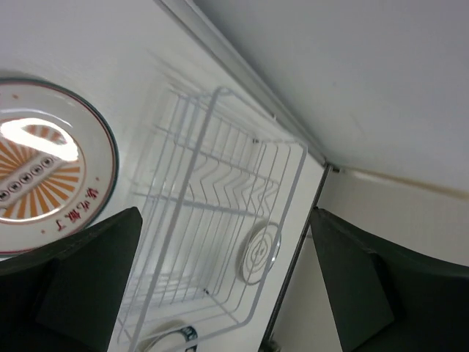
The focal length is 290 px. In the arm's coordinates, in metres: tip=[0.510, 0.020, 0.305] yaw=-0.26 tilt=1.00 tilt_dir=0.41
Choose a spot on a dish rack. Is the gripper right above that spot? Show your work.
Dish rack: pixel (215, 166)
Going straight down, the gripper lands at: (33, 142)
Gap right in the picture ≈ 0.296 m
Gap up in the picture ≈ -0.099 m
Picture right, in the arm's axes = (cos(yaw), sin(yaw)) = (cos(-0.26), sin(-0.26)) = (0.966, -0.257)
Picture up, in the arm's axes = (-sin(yaw), cos(yaw)) = (0.257, 0.966)
Move = gap right × picture right + gap up × picture up = 0.296 × (0.966, -0.257) + (-0.099) × (0.257, 0.966) = (0.260, -0.172) m
Goal = tip + move = (0.510, 0.020) + (0.260, -0.172) = (0.770, -0.152) m
Length of the move = √(0.260² + (-0.172)²) = 0.312 m
Lined up (within 0.02 m)? 0.312 ≥ 0.02, so no
